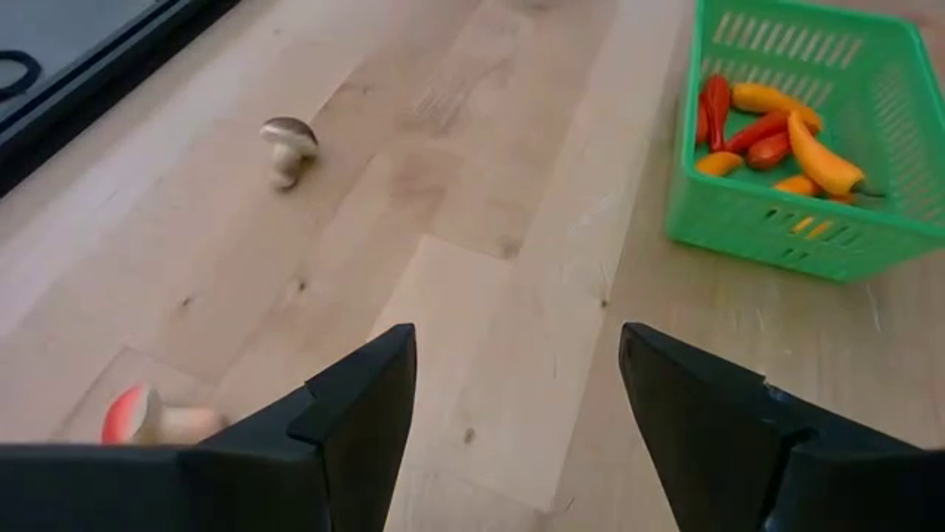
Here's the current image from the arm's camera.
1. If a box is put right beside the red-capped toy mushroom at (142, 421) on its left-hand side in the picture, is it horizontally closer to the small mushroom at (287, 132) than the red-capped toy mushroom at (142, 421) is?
no
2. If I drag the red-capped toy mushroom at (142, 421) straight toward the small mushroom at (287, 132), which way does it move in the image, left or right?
right
